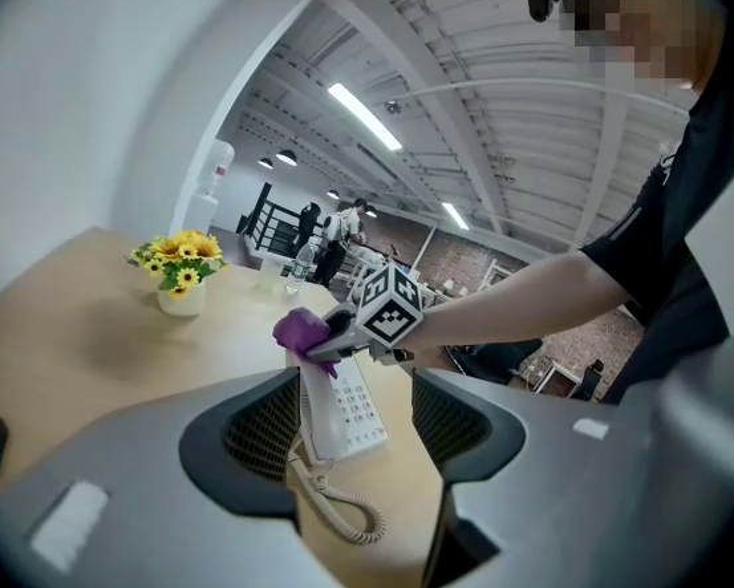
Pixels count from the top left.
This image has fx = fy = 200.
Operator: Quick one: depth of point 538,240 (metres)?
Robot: 3.630 metres
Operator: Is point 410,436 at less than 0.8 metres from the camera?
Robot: Yep
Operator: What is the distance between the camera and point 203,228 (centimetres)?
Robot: 129.6 centimetres
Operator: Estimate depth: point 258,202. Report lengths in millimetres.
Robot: 3491 millimetres
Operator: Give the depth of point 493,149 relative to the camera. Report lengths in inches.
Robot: 82.0 inches
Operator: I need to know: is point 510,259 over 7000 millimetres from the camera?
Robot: Nope
